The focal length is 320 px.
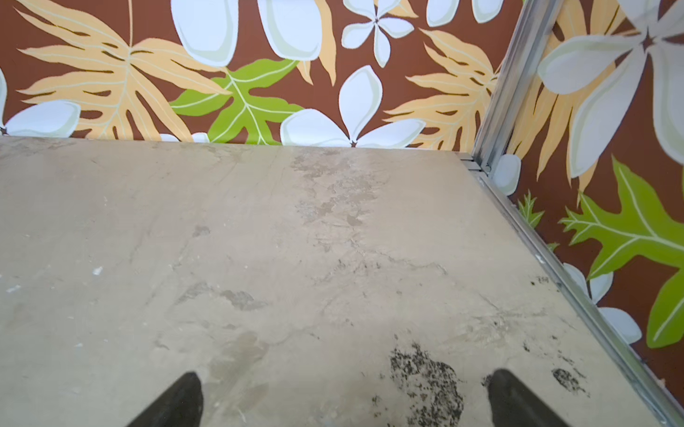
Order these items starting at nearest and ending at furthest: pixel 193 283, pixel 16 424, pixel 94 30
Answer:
pixel 16 424 → pixel 193 283 → pixel 94 30

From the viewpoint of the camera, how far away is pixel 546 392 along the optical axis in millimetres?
222

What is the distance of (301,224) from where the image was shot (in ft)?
1.092

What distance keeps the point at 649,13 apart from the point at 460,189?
0.231 m

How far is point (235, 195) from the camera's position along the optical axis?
0.360 meters

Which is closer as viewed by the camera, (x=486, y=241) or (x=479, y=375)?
(x=479, y=375)

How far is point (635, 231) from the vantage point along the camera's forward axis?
0.307 meters

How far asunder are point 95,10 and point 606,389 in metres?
0.615

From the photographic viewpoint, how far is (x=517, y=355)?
241 mm

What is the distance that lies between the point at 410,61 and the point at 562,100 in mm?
200

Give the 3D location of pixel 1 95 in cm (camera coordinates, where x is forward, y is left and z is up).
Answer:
(42.0, 45.6, 14.7)

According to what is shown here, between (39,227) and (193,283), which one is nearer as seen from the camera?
(193,283)

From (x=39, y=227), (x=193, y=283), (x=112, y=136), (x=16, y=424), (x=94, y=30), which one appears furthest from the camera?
(x=112, y=136)

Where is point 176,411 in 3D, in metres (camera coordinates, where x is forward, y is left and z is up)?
(0.083, 0.043, -0.048)

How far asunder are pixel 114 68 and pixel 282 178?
266 millimetres

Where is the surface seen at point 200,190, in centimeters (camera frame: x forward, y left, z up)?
(36.2, 16.2, 2.5)

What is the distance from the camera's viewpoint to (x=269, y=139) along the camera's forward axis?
19.50 inches

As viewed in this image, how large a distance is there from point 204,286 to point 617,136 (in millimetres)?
423

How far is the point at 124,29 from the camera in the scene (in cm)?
39.3

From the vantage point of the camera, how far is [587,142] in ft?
1.186

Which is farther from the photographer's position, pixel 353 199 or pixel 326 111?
pixel 326 111

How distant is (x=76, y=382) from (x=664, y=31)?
20.72 inches

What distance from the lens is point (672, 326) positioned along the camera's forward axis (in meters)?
0.275
